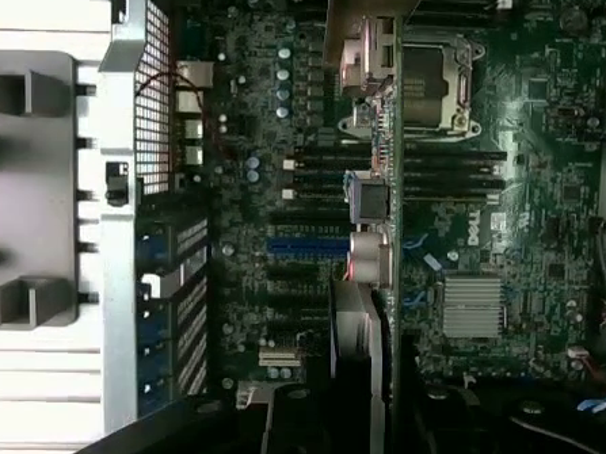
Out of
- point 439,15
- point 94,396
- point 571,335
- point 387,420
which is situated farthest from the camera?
point 94,396

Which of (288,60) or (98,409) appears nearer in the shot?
(288,60)

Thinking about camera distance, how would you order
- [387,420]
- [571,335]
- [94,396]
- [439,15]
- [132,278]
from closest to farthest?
1. [387,420]
2. [132,278]
3. [439,15]
4. [571,335]
5. [94,396]

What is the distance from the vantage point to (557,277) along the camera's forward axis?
15.36 inches

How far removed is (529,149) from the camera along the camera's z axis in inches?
14.93

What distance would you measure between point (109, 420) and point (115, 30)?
0.591 feet

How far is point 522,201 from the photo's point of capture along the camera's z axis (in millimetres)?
384

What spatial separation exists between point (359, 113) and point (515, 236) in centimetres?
14.6

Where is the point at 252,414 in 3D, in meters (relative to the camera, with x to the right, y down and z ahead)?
(-0.010, 0.037, 0.109)

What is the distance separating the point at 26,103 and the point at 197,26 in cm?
12.6

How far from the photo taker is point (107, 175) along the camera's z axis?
240 millimetres

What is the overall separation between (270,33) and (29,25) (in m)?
0.18

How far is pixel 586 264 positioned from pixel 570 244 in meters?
0.02

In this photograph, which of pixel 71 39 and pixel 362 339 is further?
pixel 71 39

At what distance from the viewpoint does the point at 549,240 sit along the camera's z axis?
1.270 feet

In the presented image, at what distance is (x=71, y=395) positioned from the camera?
0.43 meters

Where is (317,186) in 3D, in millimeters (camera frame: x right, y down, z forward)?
(11, -29, 382)

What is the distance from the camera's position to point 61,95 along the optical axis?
1.304 feet

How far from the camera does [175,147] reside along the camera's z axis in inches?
14.17

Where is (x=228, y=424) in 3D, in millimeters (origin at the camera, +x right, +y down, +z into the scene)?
(-14, 36, 101)

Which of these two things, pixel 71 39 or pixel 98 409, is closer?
pixel 71 39

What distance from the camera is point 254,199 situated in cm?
38.9

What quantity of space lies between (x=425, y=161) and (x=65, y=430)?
0.35m
